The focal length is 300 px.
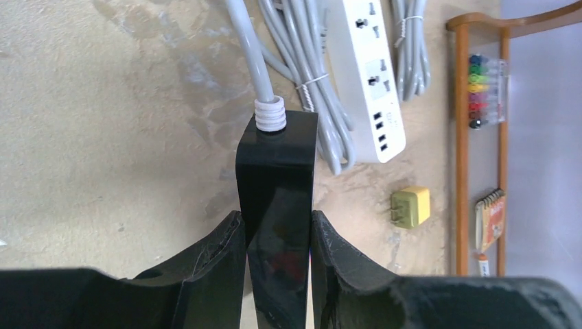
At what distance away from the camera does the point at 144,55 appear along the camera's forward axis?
17.7 cm

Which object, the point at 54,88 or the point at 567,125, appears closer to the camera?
the point at 54,88

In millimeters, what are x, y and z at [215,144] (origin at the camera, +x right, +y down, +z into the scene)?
(-56, -16, 209)

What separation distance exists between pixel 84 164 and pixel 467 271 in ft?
1.625

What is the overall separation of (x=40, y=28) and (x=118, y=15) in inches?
1.48

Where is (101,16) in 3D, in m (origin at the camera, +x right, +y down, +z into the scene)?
(-0.108, -0.084, 0.162)

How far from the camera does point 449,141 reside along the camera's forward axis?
43.1 centimetres

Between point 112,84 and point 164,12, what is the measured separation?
0.184 ft

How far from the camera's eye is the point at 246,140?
0.119m

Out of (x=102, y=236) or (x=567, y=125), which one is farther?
(x=567, y=125)

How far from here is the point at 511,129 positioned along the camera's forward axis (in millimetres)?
579

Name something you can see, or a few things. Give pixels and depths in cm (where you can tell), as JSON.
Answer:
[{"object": "yellow adapter", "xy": [410, 207], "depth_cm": 33.2}, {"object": "desk", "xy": [103, 137], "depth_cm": 16.6}, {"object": "grey cord", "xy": [247, 48]}, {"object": "white power strip", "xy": [367, 75], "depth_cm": 26.0}, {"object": "wooden rack", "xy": [458, 137], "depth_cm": 41.1}, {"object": "bundled grey cable", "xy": [312, 82]}]

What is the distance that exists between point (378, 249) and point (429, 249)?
12.2cm

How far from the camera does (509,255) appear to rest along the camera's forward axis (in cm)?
61.6

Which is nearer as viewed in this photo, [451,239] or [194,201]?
[194,201]

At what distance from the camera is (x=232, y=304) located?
10.4 cm

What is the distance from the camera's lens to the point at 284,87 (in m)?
0.242

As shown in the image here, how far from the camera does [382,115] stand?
27.8cm
